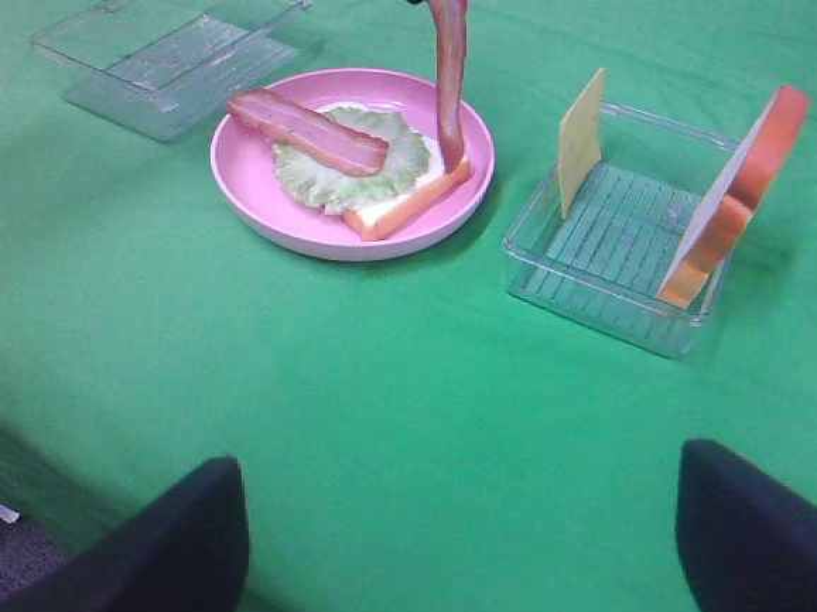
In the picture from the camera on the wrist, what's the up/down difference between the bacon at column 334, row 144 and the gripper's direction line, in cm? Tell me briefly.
Go 0.3 centimetres up.
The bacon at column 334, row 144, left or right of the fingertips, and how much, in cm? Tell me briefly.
Around 7.7 centimetres to the left.
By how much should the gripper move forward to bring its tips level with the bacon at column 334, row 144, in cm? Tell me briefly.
42.3 centimetres ahead.
